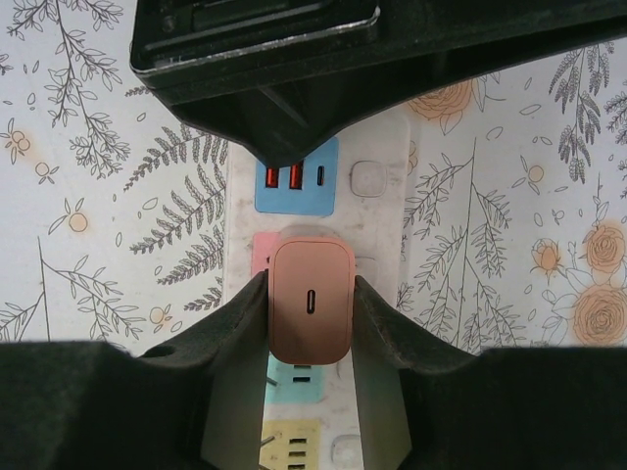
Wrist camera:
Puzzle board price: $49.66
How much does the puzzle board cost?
$49.66
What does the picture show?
A black gripper is above a pale board with coloured squares, which lies on a surface patterned with leaves and flowers.
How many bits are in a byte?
eight bits
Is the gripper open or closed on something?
closed on something
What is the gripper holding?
It is holding a pinkish-orange rounded block with a dark slot in it.
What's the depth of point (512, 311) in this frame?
About 8.6in.
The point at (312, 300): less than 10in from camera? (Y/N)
Y.
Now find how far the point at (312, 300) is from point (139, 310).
About 4.1in.
